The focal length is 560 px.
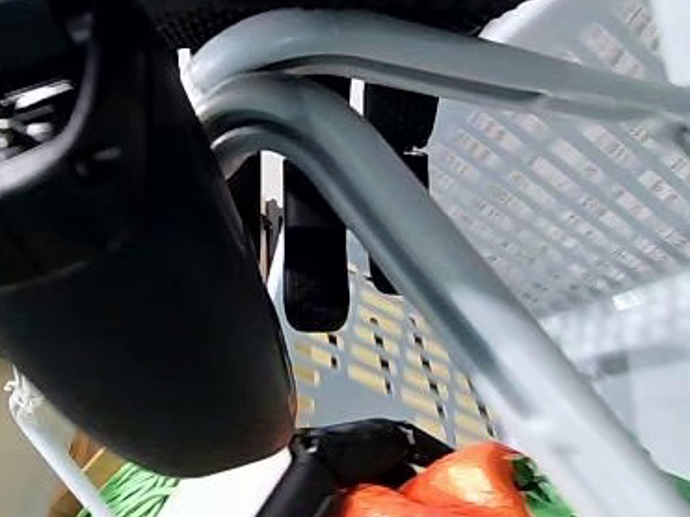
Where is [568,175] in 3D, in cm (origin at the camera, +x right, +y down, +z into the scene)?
(11.7, -4.5, 31.4)

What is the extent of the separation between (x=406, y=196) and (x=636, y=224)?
0.983ft

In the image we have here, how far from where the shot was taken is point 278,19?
0.072 m

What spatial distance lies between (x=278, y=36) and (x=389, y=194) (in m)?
0.026

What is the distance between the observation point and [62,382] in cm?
6.5

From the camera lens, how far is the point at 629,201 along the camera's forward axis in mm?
323

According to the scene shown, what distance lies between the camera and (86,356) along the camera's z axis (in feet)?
0.202

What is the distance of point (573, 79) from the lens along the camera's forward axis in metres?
0.121

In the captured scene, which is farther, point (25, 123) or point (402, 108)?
point (402, 108)

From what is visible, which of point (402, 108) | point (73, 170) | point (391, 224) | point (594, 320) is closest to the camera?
point (73, 170)

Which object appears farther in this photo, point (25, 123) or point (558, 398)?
point (558, 398)

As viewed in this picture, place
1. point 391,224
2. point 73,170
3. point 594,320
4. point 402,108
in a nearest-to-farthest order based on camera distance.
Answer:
1. point 73,170
2. point 391,224
3. point 402,108
4. point 594,320

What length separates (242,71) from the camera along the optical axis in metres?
0.080

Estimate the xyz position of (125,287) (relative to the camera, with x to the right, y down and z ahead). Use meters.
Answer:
(-0.023, 0.003, 0.056)

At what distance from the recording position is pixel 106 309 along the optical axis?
58 millimetres

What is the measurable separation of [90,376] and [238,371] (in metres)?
0.019

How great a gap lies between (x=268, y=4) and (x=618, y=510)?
0.084m

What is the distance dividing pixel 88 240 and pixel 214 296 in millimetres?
17

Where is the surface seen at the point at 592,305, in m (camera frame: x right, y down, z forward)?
(0.156, 0.029, 0.388)

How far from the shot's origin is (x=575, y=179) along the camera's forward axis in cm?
31.6

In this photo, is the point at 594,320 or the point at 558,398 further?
the point at 594,320

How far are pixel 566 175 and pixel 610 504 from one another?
25.1 cm

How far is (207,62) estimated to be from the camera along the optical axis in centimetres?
7.8
